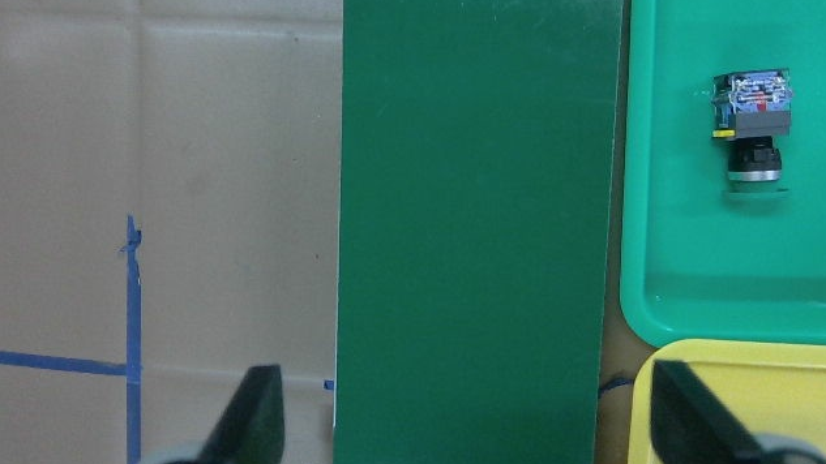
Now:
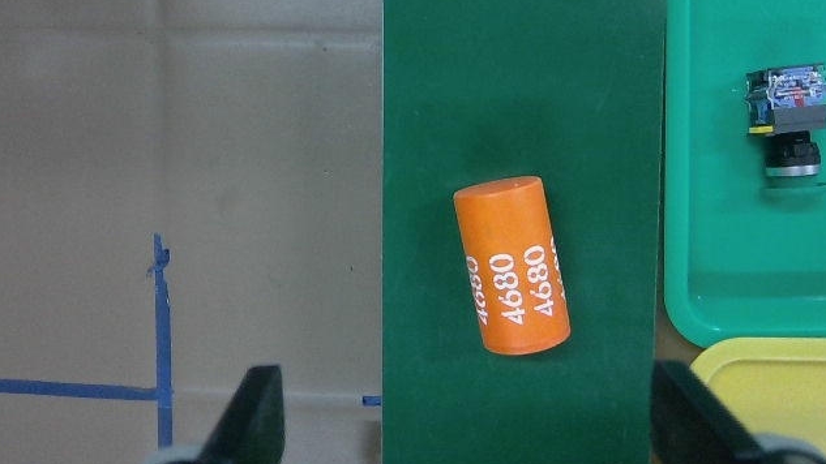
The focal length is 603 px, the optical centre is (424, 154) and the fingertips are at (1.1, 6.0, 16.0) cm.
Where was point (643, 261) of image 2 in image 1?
[592, 261]
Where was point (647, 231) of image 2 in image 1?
[597, 231]
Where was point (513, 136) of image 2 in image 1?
[468, 135]
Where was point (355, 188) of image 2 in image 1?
[323, 179]
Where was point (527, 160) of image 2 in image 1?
[482, 160]
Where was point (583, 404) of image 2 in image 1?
[531, 398]
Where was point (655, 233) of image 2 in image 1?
[605, 236]
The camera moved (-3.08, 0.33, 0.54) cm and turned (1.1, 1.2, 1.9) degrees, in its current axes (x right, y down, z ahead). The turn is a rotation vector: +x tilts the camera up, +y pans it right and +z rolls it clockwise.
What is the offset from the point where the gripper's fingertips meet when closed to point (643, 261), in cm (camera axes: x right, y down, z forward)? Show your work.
Same point in image 1: (592, 261)
Lens distortion: small
Corrected for the turn = (592, 261) rotated by (-1.1, -1.2, -1.9) degrees = (583, 267)
Shift in x = 583 − 643 = -60 px
Pixels from centre = 583 − 424 = 159 px
Depth = (focal length × move right − pixels from centre × move ahead) ÷ shift = (603 × (-3.08) − 159 × 0.54) ÷ (-60) = (-1857.24 − 85.86) ÷ (-60) = -1943.1 ÷ (-60) = 32.4 cm
Right of the camera = (x − centre x) × depth ÷ focal length = (643 − 424) × 32.4 ÷ 603 = 11.8 cm
Down from the camera = (y − centre y) × depth ÷ focal length = (261 − 154) × 32.4 ÷ 603 = 5.7 cm
From the fingertips = (right, down, depth) − fingertips = (11.8, 5.7, 32.4) − (1.1, 6.0, 16.0) = (10.7, -0.3, 16.4) cm
Between the fingers? no
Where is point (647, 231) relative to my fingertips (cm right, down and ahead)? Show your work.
Same point in image 1: (597, 231)
Lens distortion: small
Corrected for the turn = (597, 231) rotated by (-1.1, -1.2, -1.9) degrees = (586, 237)
Shift in x = 586 − 647 = -61 px
Pixels from centre = 586 − 424 = 162 px
Depth = (focal length × move right − pixels from centre × move ahead) ÷ shift = (603 × (-3.08) − 162 × 0.54) ÷ (-61) = (-1857.24 − 87.48) ÷ (-61) = -1944.72 ÷ (-61) = 31.9 cm
Right of the camera = (x − centre x) × depth ÷ focal length = (647 − 424) × 31.9 ÷ 603 = 11.8 cm
Down from the camera = (y − centre y) × depth ÷ focal length = (231 − 154) × 31.9 ÷ 603 = 4.1 cm
From the fingertips = (right, down, depth) − fingertips = (11.8, 4.1, 31.9) − (1.1, 6.0, 16.0) = (10.7, -1.9, 15.9) cm
Between the fingers? no
